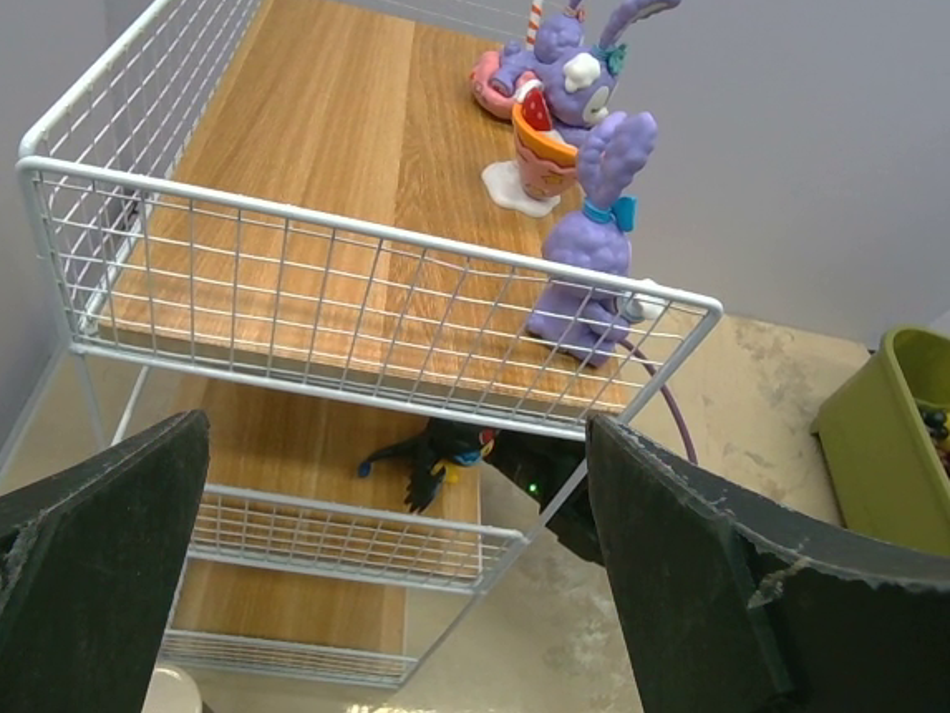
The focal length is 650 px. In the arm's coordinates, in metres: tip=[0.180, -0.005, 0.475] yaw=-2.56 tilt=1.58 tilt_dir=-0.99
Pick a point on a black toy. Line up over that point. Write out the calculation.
Black toy: at (446, 441)
Spot straight below the gripper: (356, 528)
Gap right in the image: about 0.064 m
Gap up in the image: about 0.114 m
Image right, in the arm's axes = (cos(yaw), sin(yaw)) = (cos(-2.56), sin(-2.56)) = (-0.836, -0.549)
Image up, in the arm's axes = (-sin(yaw), cos(yaw)) = (0.549, -0.836)
Move = gap right * image right + gap up * image up = 0.064 * (-0.836, -0.549) + 0.114 * (0.549, -0.836) = (0.009, -0.130) m
Goal = tip + move = (0.180, -0.005) + (0.009, -0.130) = (0.189, -0.135) m
Distance to move = sqrt(0.009^2 + (-0.130)^2) = 0.130 m
Already lined up (within 0.02 m)? 0.130 >= 0.02, so no
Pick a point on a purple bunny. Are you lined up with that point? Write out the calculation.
Purple bunny: at (587, 241)
Spot straight below the gripper: (356, 528)
Gap right in the image: about 0.065 m
Gap up in the image: about 0.088 m
Image right, in the arm's axes = (cos(yaw), sin(yaw)) = (cos(-2.56), sin(-2.56)) = (-0.836, -0.549)
Image up, in the arm's axes = (-sin(yaw), cos(yaw)) = (0.549, -0.836)
Move = gap right * image right + gap up * image up = 0.065 * (-0.836, -0.549) + 0.088 * (0.549, -0.836) = (-0.006, -0.109) m
Goal = tip + move = (0.180, -0.005) + (-0.006, -0.109) = (0.174, -0.114) m
Distance to move = sqrt((-0.006)^2 + (-0.109)^2) = 0.109 m
Lined up (within 0.02 m)? 0.109 >= 0.02, so no
